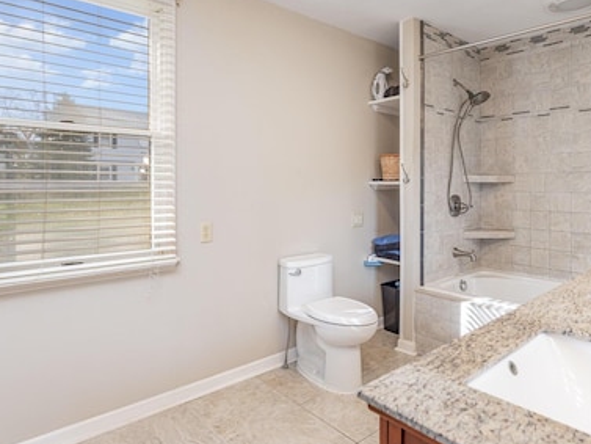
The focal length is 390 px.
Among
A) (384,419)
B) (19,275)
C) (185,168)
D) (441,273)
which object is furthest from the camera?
(441,273)

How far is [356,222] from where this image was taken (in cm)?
311

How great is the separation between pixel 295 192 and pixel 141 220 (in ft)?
3.27

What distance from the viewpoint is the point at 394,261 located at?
9.83 feet

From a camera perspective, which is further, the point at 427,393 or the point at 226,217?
the point at 226,217

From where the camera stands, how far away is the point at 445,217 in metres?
2.94

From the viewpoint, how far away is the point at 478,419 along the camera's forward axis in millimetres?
738

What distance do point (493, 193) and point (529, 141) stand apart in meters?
0.53

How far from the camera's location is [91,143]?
204cm

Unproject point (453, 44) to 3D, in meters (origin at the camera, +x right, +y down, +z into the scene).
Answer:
(1.34, -1.49, 2.95)

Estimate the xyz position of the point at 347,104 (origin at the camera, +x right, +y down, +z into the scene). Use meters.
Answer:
(0.43, -0.94, 2.96)

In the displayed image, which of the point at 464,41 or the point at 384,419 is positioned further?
the point at 464,41

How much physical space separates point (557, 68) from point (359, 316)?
2471 millimetres

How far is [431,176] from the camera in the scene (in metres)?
2.80

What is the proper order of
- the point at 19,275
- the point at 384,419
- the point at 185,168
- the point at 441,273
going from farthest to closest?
the point at 441,273, the point at 185,168, the point at 19,275, the point at 384,419

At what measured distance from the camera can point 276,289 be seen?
8.94ft

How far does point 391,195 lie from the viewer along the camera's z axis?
3.39 m

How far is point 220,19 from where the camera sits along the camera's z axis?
91.6 inches

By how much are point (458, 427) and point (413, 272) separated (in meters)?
2.14

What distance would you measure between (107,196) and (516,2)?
274 cm

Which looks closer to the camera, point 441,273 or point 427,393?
point 427,393

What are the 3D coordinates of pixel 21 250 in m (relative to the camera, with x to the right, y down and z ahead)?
(-1.18, 0.11, 1.93)

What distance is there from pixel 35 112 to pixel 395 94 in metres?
2.24
